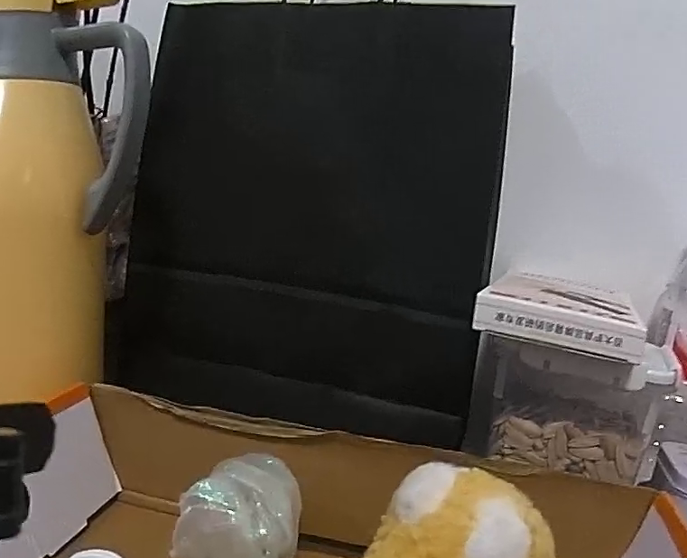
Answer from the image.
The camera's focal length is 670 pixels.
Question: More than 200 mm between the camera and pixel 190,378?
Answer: yes

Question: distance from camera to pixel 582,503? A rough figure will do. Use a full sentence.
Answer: Along the camera's viewing axis, pixel 582,503 is 314 mm out.

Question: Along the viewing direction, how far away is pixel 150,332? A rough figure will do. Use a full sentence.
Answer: Seen from the camera, pixel 150,332 lies at a depth of 473 mm.

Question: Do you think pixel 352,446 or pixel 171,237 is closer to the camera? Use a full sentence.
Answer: Between pixel 352,446 and pixel 171,237, the one more in the foreground is pixel 352,446.

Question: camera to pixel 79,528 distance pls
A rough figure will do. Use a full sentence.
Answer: The camera is separated from pixel 79,528 by 318 mm.

